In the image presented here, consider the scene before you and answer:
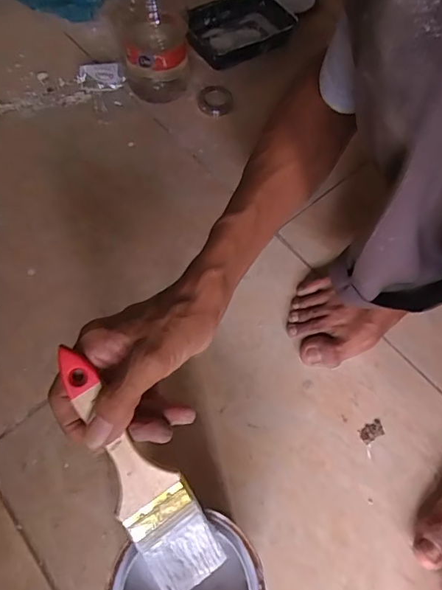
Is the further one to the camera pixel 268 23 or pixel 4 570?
pixel 268 23

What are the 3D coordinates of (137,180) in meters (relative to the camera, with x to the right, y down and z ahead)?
(-0.113, -0.157, 0.599)

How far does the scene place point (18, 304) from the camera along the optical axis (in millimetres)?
520

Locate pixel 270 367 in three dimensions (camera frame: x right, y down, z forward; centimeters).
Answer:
(5.4, 7.8, 50.2)

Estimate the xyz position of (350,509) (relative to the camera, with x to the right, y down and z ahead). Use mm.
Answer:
(123, 202, 449)

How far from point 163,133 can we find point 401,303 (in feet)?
1.36

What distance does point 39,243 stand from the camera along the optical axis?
0.56 meters

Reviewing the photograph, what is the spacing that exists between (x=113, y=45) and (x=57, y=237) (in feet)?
1.28

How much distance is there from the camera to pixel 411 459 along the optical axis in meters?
0.47

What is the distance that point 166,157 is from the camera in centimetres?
62.2

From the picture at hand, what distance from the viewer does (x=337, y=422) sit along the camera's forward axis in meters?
0.48

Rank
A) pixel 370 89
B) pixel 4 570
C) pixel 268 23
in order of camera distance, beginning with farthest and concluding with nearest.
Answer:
pixel 268 23 → pixel 4 570 → pixel 370 89

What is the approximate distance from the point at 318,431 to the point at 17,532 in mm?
298

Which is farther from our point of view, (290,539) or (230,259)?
(290,539)

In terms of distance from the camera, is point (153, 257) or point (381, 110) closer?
point (381, 110)

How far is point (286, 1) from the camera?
73.4 centimetres

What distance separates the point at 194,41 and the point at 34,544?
689 mm

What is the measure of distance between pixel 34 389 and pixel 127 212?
0.24m

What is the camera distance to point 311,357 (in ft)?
1.61

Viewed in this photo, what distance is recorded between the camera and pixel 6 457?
17.85 inches

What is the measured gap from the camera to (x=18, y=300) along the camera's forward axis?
521mm

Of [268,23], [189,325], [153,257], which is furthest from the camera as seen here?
[268,23]

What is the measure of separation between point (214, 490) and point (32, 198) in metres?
0.42
